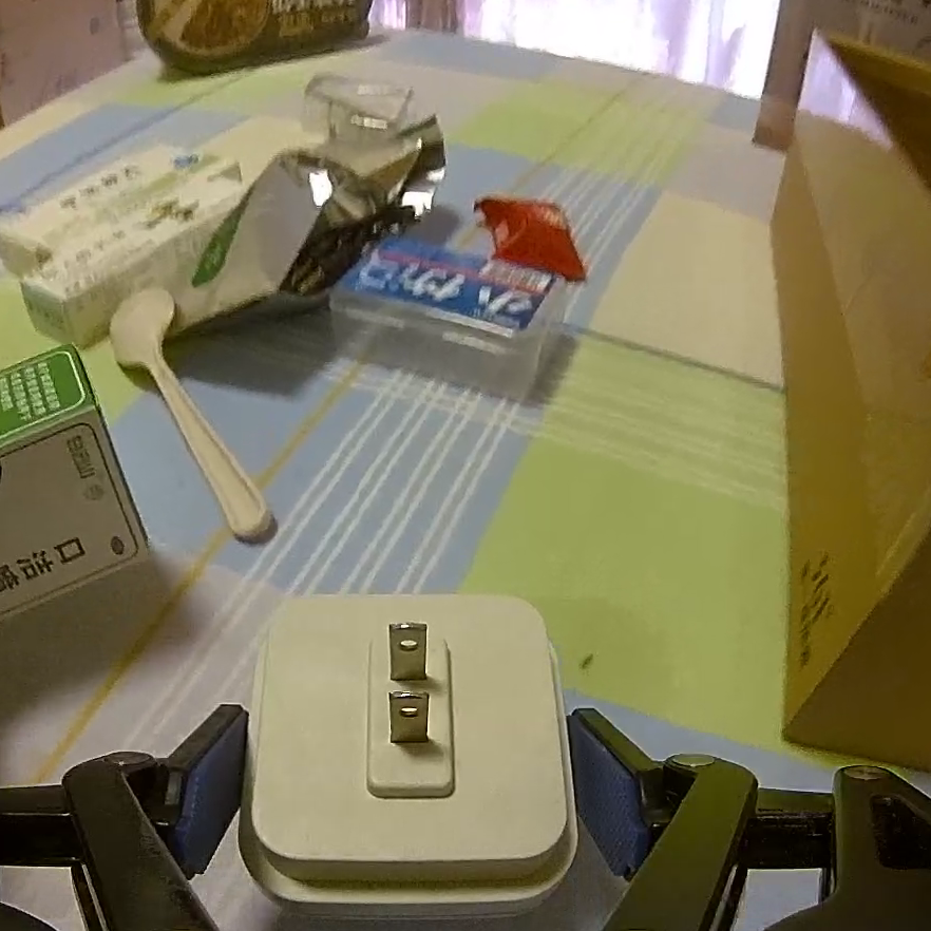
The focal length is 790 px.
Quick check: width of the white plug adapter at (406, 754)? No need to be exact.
5cm
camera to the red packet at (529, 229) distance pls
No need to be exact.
35cm
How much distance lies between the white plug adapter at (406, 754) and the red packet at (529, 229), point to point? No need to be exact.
30cm
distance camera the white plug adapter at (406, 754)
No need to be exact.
12cm
